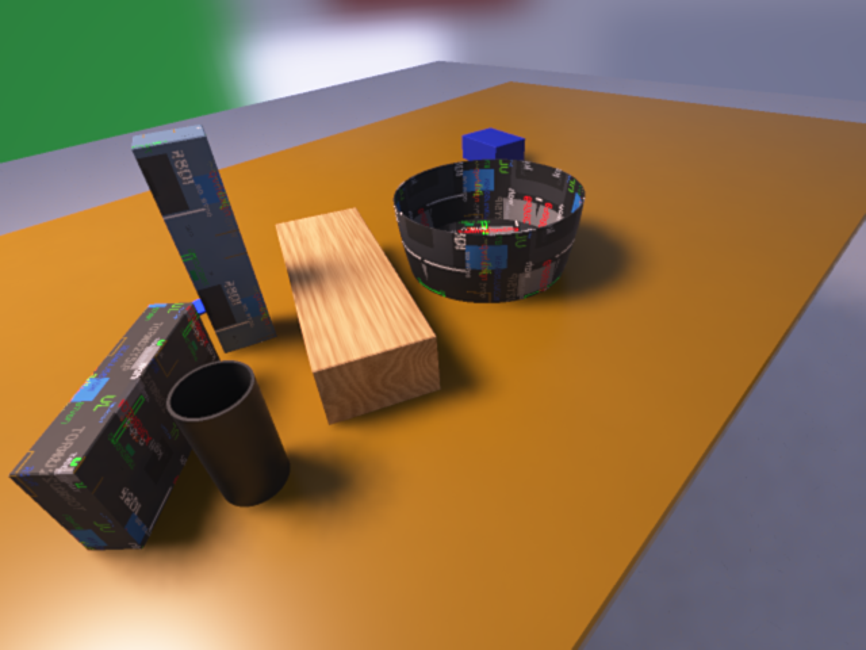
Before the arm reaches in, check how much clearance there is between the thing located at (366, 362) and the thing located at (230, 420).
33 millimetres

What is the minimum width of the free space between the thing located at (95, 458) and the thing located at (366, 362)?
66 millimetres

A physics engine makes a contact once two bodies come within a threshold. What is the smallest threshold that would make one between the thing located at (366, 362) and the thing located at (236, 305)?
24 millimetres

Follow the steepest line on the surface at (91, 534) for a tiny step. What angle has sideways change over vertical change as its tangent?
0 deg

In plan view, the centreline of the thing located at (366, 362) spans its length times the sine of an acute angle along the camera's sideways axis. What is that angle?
18 deg

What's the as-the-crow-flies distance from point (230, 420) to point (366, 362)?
93 millimetres

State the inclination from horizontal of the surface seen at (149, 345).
0 deg

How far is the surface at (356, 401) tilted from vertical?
0 deg

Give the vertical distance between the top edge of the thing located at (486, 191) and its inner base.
67 millimetres

